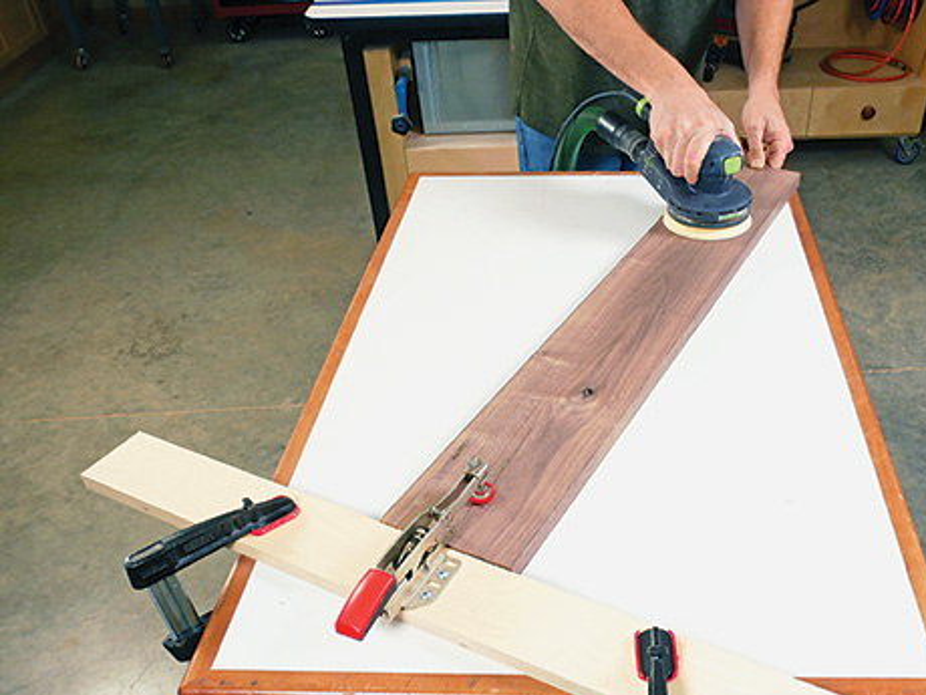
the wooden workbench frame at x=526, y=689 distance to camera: 104.5 cm
